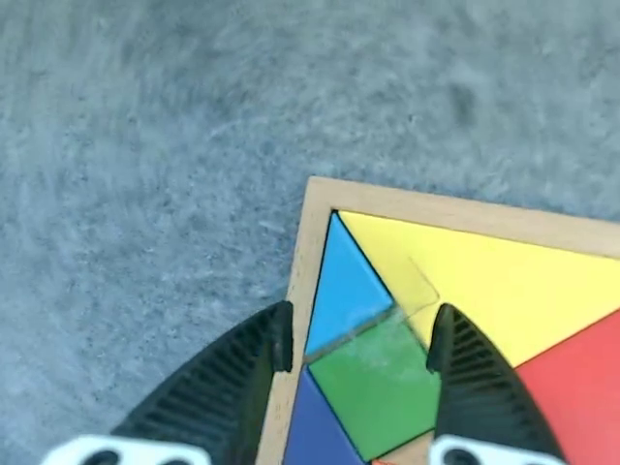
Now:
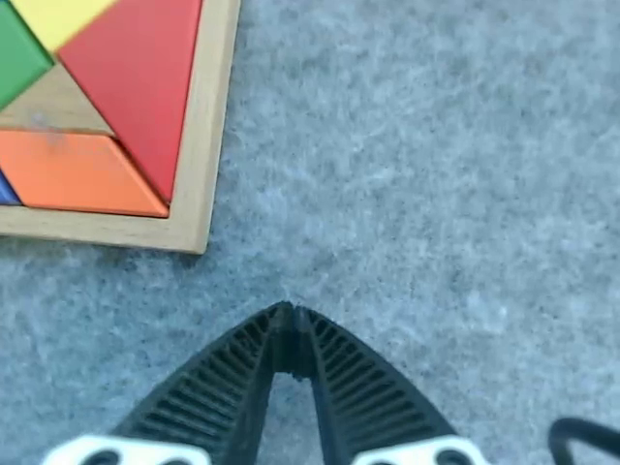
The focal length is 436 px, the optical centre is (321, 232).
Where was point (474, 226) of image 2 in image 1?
out of view
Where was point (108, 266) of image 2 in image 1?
out of view
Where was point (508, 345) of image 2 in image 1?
out of view
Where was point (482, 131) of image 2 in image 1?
out of view
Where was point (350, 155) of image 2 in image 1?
out of view
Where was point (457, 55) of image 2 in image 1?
out of view
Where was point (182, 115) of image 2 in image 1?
out of view
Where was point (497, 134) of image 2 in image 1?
out of view
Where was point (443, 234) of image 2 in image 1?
out of view
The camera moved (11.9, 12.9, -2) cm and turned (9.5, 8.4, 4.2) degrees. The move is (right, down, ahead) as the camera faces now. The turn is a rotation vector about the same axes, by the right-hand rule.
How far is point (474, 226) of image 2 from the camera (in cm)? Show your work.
In image 1: out of view, so can't triangulate
Estimated depth ~ 13.4 cm
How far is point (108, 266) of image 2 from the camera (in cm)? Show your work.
In image 1: out of view, so can't triangulate
Estimated depth ~ 14.5 cm
